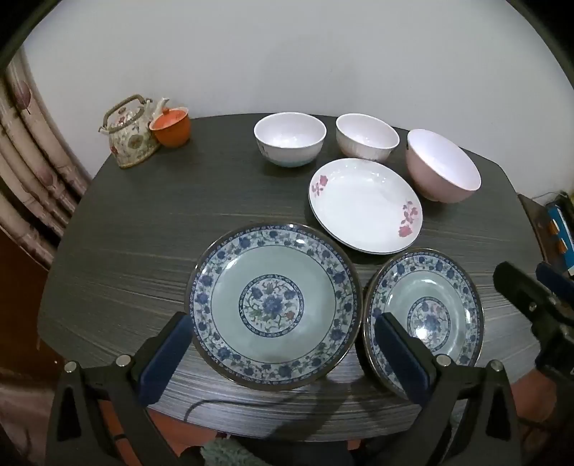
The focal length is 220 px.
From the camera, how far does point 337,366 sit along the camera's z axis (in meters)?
0.210

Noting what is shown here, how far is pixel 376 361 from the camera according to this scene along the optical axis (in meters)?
0.193

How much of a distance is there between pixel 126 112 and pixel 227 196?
325mm

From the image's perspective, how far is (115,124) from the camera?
1.022 feet

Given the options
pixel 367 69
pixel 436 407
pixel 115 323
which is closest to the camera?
pixel 436 407

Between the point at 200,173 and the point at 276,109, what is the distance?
0.822 ft

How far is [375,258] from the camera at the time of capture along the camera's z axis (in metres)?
0.269

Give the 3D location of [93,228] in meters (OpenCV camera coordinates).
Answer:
(-0.359, -0.036, 0.307)

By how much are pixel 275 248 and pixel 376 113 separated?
422 millimetres

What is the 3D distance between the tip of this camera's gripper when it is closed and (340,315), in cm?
12.0

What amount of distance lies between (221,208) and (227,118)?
28.9 centimetres

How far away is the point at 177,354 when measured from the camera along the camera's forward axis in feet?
0.259

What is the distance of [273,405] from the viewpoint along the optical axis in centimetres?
19.0

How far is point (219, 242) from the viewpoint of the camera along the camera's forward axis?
10.36 inches

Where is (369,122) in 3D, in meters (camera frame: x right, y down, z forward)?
(0.160, -0.234, 0.344)

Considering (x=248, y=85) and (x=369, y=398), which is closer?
(x=369, y=398)

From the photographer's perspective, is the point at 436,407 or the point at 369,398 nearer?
the point at 436,407

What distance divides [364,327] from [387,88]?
0.486m

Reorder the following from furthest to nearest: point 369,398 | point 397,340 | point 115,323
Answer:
point 115,323 > point 369,398 > point 397,340

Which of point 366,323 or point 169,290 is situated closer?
point 366,323

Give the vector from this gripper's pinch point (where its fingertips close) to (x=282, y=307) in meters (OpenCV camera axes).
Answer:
(-0.001, 0.030, 0.109)

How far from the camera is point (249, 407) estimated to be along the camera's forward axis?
0.615 ft

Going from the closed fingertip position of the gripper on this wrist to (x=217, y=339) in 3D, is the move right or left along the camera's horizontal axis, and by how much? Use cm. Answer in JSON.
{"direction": "left", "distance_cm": 7.0}

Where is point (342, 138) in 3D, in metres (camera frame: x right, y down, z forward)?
(0.093, -0.173, 0.316)

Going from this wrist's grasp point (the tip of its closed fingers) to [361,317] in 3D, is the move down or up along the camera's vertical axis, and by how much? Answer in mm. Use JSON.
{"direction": "down", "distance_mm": 37}

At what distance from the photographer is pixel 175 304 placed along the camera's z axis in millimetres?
245

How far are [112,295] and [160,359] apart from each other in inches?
10.73
